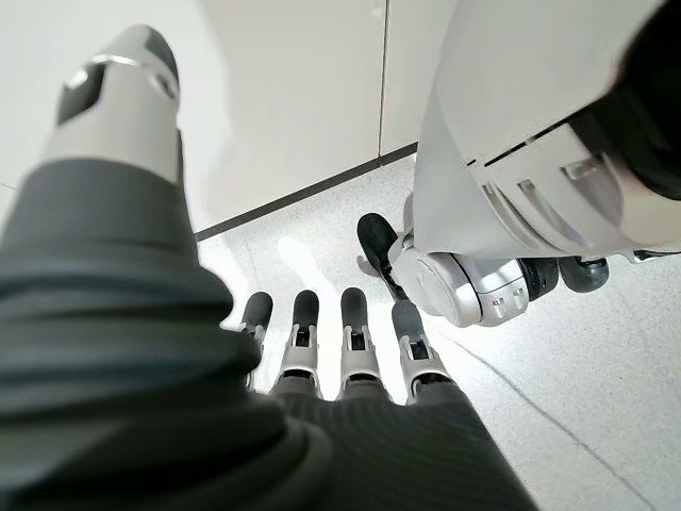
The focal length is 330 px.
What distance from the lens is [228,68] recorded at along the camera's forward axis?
11.91 inches

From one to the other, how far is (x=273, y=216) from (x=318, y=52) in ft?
0.992

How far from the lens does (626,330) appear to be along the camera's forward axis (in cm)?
49.0

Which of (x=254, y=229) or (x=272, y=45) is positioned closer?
(x=272, y=45)

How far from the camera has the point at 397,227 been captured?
56.4cm

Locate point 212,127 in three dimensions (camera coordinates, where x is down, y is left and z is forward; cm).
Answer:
(-11.7, 11.3, 36.2)

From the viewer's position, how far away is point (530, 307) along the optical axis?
507mm

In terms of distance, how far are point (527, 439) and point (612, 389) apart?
5.53 inches

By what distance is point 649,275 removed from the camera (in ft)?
1.648

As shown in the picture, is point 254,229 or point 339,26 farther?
point 254,229

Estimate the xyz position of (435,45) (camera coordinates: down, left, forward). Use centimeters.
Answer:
(-20.6, -12.8, 36.6)

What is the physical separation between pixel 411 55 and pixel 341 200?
256 millimetres

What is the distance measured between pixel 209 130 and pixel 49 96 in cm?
13.5

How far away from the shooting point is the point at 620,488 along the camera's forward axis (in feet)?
1.494

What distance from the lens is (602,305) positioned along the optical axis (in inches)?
19.65

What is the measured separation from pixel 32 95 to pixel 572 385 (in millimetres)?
701

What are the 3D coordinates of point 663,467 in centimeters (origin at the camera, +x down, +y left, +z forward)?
(31.9, -47.4, 45.6)

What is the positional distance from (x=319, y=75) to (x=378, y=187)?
0.874 ft

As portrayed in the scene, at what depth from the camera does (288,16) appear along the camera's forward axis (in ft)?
0.911

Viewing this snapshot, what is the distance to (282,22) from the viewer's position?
0.281 m
